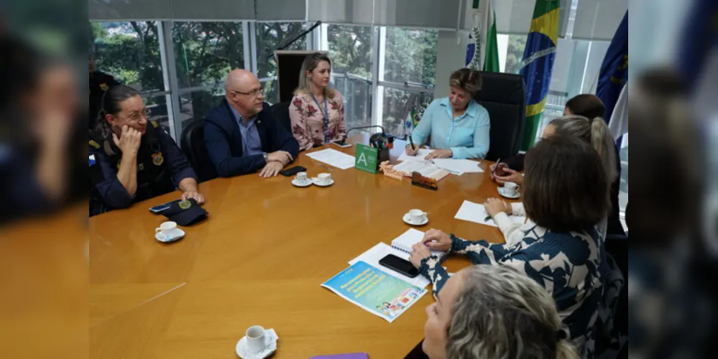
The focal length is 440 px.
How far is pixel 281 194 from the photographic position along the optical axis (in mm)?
2064

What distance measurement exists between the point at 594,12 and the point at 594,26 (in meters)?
0.09

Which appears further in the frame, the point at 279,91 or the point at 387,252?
the point at 279,91

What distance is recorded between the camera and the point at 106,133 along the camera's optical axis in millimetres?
1961

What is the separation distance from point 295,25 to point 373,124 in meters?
1.34

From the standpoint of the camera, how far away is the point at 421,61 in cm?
437

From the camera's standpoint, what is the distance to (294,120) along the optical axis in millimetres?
3062

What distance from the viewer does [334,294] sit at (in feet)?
4.44

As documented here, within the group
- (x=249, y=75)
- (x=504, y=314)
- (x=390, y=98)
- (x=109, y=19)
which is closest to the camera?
(x=504, y=314)

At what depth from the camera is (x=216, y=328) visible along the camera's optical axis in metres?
1.20

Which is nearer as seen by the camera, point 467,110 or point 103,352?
point 103,352

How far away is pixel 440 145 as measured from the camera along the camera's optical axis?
115 inches

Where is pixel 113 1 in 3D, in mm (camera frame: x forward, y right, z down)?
(3107, -1734, -1264)

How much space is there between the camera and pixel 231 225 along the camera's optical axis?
1.76m

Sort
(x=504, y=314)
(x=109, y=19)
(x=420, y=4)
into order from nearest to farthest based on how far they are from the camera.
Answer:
1. (x=504, y=314)
2. (x=109, y=19)
3. (x=420, y=4)

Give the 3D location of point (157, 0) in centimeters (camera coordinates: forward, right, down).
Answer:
(334, -154, -136)

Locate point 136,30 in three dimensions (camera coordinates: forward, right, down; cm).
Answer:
(352, -178, -119)

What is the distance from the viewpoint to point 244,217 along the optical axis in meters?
1.82

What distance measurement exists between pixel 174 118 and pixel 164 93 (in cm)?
25

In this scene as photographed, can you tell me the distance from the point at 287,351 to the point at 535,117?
298 centimetres

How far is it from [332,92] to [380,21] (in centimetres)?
129

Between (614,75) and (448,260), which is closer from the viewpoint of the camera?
(448,260)

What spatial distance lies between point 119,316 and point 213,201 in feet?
2.63
